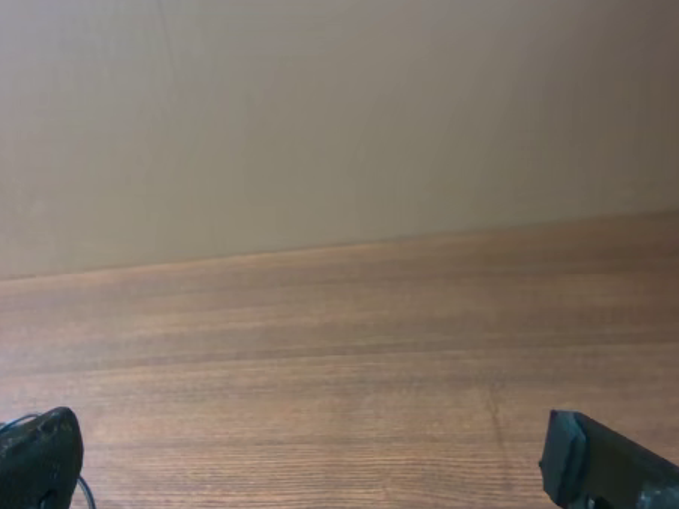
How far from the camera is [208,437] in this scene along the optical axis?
35.5 cm

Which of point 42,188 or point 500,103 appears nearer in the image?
point 500,103

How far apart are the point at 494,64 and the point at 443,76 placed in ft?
0.183

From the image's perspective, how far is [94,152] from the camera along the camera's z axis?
0.600m

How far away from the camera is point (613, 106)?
21.89 inches

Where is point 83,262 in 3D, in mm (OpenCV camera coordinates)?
(-361, 12, 672)

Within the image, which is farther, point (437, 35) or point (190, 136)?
point (190, 136)

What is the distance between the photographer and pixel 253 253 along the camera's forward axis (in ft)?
2.134

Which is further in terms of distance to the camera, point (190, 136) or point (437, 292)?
point (190, 136)

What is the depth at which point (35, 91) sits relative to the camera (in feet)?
1.863

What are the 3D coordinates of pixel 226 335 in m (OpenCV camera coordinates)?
(-0.111, 0.079, 0.477)

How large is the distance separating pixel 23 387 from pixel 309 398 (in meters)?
0.278

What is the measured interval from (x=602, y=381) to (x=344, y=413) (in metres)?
0.189

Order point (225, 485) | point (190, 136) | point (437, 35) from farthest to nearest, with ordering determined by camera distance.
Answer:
point (190, 136), point (437, 35), point (225, 485)

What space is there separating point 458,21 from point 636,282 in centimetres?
31.9

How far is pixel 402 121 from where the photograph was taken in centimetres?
57.1

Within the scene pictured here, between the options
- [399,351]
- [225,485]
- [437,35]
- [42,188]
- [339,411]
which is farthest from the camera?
[42,188]

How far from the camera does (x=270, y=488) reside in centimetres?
30.9

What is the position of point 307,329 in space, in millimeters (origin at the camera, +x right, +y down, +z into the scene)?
(-31, 72, 470)

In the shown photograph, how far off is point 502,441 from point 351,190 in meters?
0.365

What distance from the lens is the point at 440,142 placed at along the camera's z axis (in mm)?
581

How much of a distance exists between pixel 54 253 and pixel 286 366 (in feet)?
1.454

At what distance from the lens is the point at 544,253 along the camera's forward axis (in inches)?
21.45
